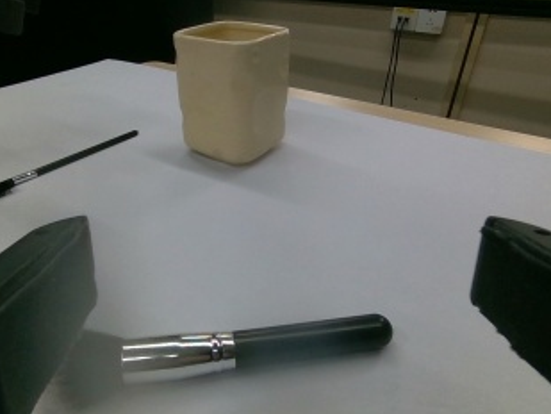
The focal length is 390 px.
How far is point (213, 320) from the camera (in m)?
0.21
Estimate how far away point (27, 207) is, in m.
0.30
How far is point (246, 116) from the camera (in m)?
0.33
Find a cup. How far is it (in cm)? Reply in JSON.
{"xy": [232, 54], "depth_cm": 29.4}
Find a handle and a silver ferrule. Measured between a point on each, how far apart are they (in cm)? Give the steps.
Handle: at (332, 338), depth ~ 18.5 cm
Silver ferrule: at (186, 356), depth ~ 17.7 cm
Difference in the image plane ~ 6.9 cm
Depth difference = 18.5 - 17.7 = 0.8 cm
Distance = sqrt(difference in the image plane**2 + depth difference**2) = sqrt(6.9**2 + 0.8**2) = 6.9 cm
